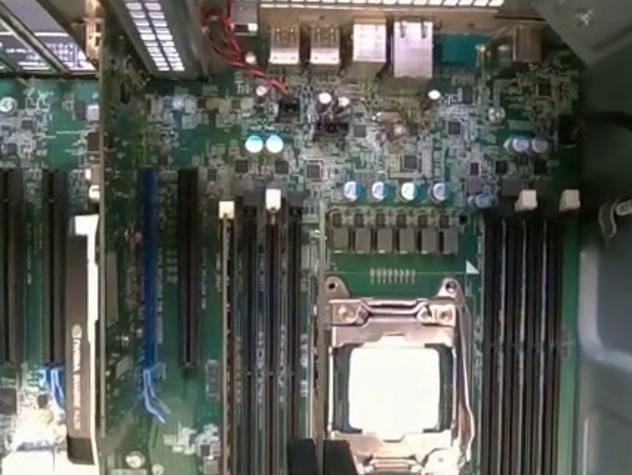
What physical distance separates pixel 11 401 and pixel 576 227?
0.28 m

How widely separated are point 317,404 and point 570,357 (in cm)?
12.6

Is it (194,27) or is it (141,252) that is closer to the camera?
(194,27)

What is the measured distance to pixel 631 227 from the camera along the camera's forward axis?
10.20 inches

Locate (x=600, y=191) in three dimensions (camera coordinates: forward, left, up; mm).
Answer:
(277, -130, 20)

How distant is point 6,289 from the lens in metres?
0.25

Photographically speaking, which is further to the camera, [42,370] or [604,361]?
[604,361]

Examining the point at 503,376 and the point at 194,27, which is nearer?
the point at 194,27

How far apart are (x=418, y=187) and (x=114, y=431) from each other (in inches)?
6.79

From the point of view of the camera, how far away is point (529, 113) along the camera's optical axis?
0.29 m

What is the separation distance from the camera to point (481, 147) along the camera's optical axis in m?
0.29

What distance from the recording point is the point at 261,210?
267 millimetres

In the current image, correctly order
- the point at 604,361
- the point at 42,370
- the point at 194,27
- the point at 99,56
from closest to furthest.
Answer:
the point at 99,56 < the point at 194,27 < the point at 42,370 < the point at 604,361

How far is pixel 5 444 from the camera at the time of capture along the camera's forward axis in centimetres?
25.6

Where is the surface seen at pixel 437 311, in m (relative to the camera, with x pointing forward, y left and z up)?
(0.277, -0.057, -0.035)

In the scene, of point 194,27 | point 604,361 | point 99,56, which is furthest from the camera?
point 604,361

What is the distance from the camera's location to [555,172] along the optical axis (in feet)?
0.95

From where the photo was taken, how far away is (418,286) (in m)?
0.28

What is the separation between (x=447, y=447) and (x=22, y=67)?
261 mm

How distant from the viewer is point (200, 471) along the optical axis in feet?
0.87

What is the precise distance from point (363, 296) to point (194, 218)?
87mm

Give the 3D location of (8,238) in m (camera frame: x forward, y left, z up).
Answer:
(0.252, 0.138, -0.001)

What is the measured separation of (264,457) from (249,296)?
0.250ft
